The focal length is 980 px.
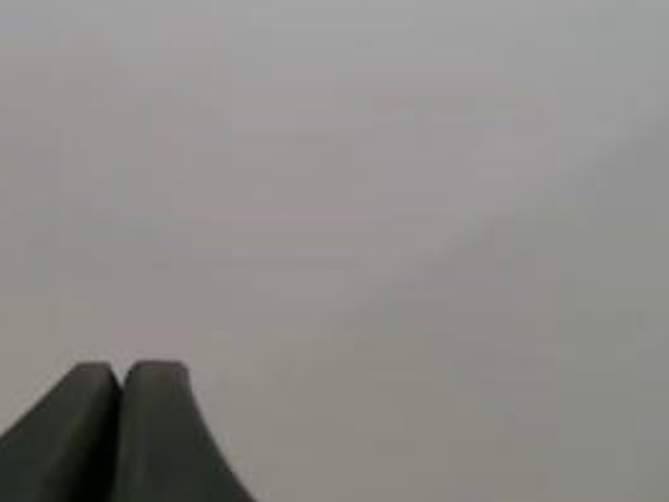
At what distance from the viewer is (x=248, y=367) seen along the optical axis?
448 mm

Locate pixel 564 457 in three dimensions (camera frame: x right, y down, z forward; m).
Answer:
(0.110, 0.099, 0.501)

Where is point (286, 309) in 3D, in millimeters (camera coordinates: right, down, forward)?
(-22, 25, 439)

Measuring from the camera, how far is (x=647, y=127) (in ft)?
1.415

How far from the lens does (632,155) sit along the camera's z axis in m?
0.436

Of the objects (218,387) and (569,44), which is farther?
(218,387)

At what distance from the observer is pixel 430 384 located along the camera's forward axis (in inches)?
18.47

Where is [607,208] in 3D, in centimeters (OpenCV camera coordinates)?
(11.9, -2.0, 44.5)

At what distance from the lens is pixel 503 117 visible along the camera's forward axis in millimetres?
417

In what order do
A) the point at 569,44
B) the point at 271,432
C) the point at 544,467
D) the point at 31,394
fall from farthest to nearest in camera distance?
1. the point at 544,467
2. the point at 271,432
3. the point at 31,394
4. the point at 569,44

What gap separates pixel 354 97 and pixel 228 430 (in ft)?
0.548

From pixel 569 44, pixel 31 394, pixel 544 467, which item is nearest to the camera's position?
pixel 569 44

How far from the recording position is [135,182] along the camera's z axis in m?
0.401

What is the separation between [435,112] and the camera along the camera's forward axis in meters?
0.410

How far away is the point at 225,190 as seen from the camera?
0.409 metres

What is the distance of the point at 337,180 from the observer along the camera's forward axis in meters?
0.416

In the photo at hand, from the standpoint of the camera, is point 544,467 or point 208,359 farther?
point 544,467

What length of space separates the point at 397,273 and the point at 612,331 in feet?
0.358

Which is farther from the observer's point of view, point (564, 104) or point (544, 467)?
point (544, 467)

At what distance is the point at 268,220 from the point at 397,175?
5.8cm

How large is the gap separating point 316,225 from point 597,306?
139 mm

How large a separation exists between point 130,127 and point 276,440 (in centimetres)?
16.7

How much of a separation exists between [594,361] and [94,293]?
23.4cm
